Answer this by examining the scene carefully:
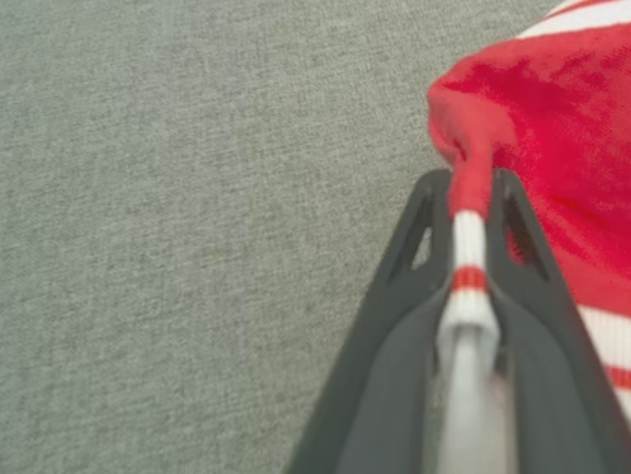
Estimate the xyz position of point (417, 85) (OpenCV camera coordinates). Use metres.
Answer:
(0.028, -0.042, 0.169)

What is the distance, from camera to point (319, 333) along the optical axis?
0.453 feet

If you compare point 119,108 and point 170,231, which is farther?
point 119,108

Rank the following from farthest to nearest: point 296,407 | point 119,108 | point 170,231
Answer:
point 119,108
point 170,231
point 296,407

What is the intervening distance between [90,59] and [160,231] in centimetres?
7.8

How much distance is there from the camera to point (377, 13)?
0.623 feet

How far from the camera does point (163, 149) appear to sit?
0.18m

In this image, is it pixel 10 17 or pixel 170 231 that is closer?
pixel 170 231

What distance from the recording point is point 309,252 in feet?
0.49

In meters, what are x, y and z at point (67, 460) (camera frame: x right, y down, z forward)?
(-0.047, 0.043, 0.138)

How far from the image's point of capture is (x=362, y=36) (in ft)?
0.61

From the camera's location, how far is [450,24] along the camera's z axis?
180mm

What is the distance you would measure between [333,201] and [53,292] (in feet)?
0.22

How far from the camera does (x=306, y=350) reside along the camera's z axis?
137 mm

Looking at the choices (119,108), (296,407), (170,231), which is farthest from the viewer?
(119,108)

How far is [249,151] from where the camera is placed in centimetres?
16.9

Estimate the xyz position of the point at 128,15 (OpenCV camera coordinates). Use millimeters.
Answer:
(-62, -75, 216)

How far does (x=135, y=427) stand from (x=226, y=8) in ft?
0.44

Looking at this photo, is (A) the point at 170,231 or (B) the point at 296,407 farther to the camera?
(A) the point at 170,231

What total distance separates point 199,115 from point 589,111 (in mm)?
109

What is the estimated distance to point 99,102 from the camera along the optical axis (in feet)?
0.63

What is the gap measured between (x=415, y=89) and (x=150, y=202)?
75 mm
